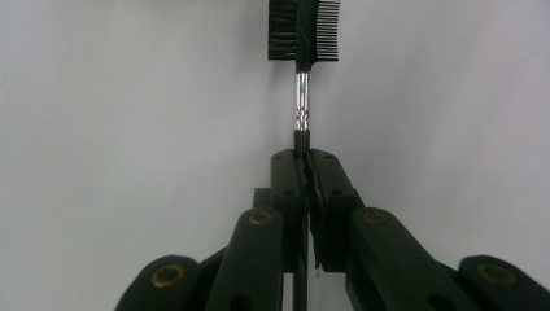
Of the point at (x=49, y=126) and the little comb brush located at (x=305, y=39), which sits deeper in the scene?
The point at (x=49, y=126)
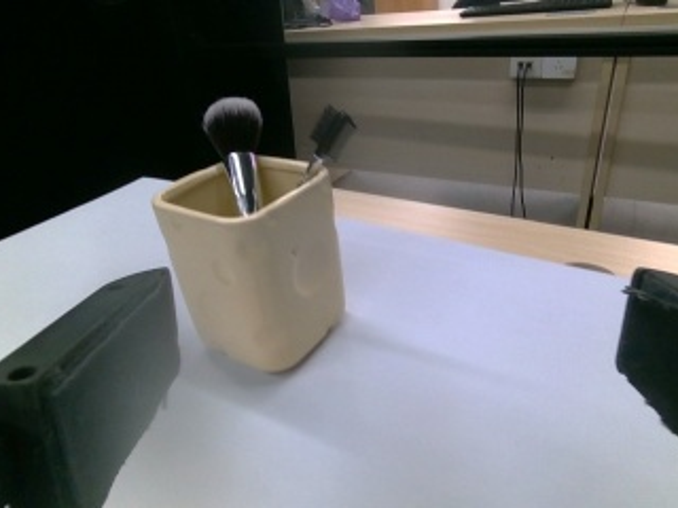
Of the cream square cup located at (x=255, y=271) and the round-headed makeup brush located at (x=236, y=132), which sits deeper in the scene?
The round-headed makeup brush
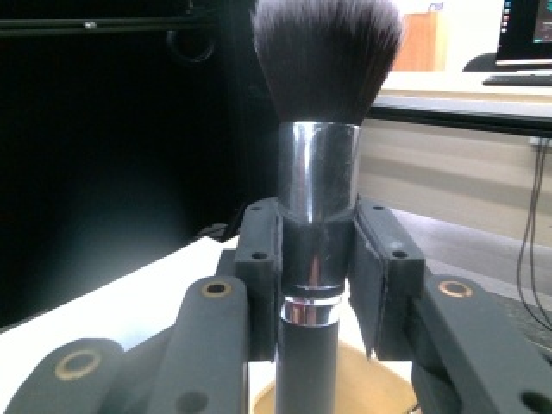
Of the point at (x=42, y=144) and the point at (x=233, y=130), which sits deeper in the scene?
The point at (x=233, y=130)
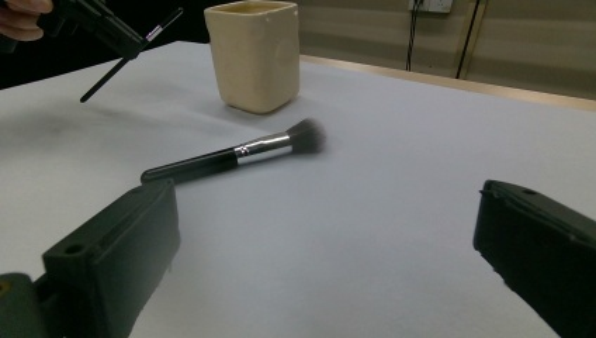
Of the point at (x=467, y=247) and the point at (x=436, y=193), which sits deeper in the scene?
The point at (x=436, y=193)
